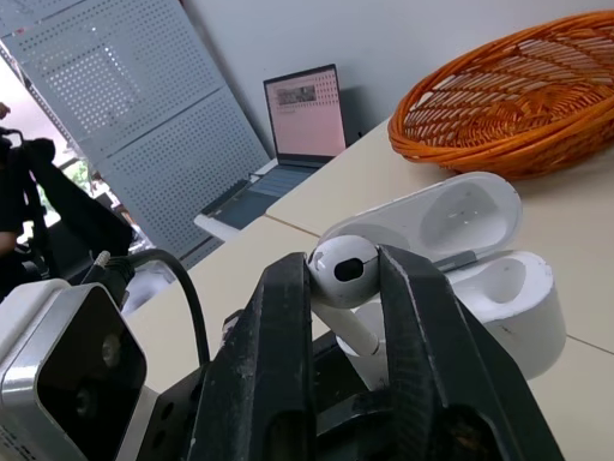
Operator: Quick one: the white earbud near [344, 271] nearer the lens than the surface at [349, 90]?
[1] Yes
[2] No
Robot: [1] Yes
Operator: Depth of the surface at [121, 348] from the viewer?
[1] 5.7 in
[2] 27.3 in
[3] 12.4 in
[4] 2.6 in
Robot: [1] 5.7 in
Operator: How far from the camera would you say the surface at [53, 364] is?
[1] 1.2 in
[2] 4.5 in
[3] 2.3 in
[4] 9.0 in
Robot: [2] 4.5 in
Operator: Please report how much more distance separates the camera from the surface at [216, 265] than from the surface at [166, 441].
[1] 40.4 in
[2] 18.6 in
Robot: [2] 18.6 in
